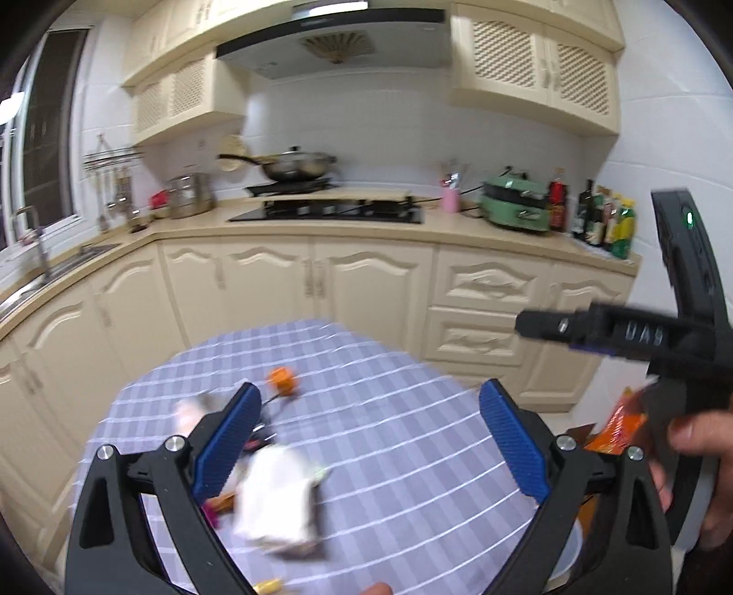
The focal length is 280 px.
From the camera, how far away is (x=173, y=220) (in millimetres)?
1212

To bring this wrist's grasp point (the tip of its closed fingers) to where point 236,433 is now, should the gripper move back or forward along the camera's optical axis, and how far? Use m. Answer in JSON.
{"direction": "back", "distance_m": 0.048}

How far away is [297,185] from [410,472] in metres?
1.002

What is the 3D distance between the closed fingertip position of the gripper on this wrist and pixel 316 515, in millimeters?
180

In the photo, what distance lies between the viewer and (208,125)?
1.196 meters

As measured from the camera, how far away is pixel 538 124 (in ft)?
3.164

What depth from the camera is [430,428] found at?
0.297 metres

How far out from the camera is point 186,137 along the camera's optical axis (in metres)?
1.285

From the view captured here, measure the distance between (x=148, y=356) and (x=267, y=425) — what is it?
1.154m

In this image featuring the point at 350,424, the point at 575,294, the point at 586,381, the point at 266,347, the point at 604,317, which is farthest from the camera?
the point at 586,381

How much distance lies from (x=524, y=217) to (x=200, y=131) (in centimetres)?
179.8

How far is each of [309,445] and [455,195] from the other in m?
1.119

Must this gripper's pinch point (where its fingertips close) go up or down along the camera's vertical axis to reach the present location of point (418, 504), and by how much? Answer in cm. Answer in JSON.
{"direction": "down", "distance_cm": 15.3}

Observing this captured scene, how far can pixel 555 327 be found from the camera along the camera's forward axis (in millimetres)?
127

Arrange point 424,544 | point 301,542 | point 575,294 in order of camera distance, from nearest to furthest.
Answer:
point 301,542
point 424,544
point 575,294

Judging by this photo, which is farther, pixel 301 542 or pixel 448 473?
pixel 448 473

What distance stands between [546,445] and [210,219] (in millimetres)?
1360

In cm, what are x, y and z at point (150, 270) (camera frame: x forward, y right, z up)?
(98.8, -99.1, 15.5)

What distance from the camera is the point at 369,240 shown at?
0.862 m

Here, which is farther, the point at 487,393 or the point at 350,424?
the point at 350,424

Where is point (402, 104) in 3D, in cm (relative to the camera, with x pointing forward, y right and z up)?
(107.2, 15.6, 94.2)

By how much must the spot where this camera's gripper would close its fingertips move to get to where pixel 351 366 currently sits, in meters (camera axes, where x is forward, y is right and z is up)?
(0.265, -0.025, -0.053)

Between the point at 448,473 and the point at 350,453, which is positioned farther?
the point at 350,453

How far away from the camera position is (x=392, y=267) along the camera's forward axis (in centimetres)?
88.9

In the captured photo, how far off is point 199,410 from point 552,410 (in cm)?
139.2

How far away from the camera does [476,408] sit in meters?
0.318

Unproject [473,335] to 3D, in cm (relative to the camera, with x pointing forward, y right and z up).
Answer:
(94.8, 36.9, -10.7)
